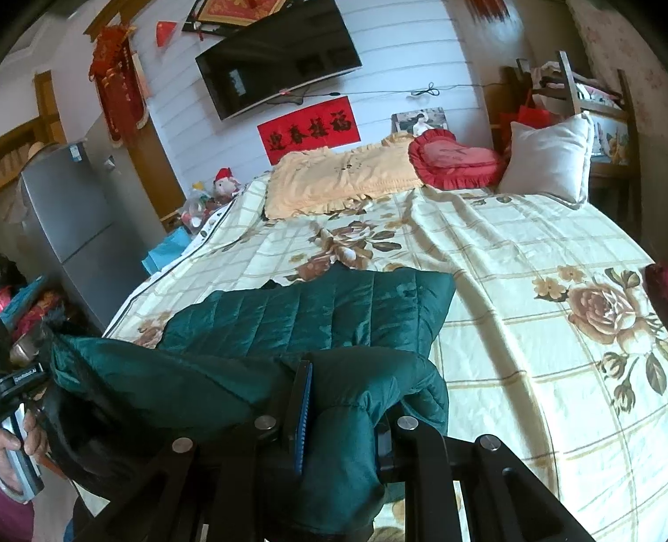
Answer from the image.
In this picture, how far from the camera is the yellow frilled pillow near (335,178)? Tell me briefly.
The yellow frilled pillow near (335,178) sits about 104.9 cm away.

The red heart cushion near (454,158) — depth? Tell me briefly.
The red heart cushion near (454,158) sits about 87.7 cm away.

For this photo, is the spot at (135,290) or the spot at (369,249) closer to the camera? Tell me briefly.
The spot at (369,249), it seems.

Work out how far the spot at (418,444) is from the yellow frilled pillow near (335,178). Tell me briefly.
Roughly 107.1 cm.

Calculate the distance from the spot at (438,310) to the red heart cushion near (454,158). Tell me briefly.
81.2 cm

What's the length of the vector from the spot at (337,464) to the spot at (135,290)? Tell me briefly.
Best guess: 99.5 cm.

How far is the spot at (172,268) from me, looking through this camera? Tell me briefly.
Its depth is about 86.7 cm.

